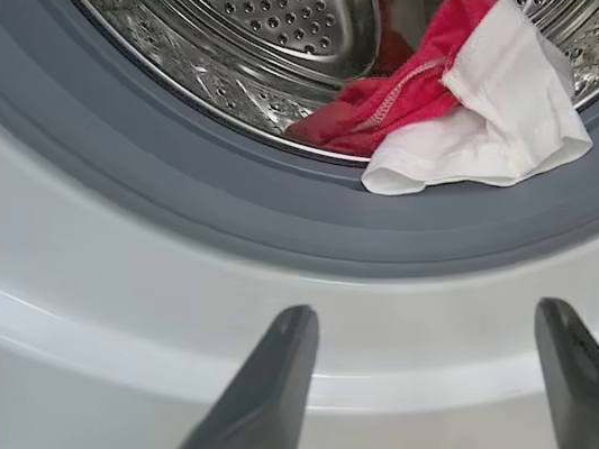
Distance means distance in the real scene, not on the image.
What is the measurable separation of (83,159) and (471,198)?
0.148 metres

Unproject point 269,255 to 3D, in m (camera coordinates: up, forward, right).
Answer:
(-0.013, 0.228, -0.011)

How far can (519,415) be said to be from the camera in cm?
27.4

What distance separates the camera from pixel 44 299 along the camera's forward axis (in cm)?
24.0

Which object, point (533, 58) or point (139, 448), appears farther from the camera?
point (139, 448)

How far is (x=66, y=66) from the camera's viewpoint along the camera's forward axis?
8.28 inches

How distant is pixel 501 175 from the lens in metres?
0.231

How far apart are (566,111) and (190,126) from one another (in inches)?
6.23

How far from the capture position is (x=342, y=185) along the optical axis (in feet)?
0.823

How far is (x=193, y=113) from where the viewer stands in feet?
0.811

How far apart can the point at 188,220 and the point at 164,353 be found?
2.88 inches

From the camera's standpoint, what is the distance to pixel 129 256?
8.91 inches

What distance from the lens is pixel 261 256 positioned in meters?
0.228

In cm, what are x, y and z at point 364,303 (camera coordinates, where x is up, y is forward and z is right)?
(-3.6, 24.4, 2.9)

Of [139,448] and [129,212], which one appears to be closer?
[129,212]

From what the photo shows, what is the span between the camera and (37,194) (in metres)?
0.207

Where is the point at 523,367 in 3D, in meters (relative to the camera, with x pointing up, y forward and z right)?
(-0.074, 0.261, 0.111)

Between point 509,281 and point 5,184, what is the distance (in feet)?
0.630

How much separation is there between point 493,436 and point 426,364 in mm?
68

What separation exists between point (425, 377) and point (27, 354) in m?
0.169
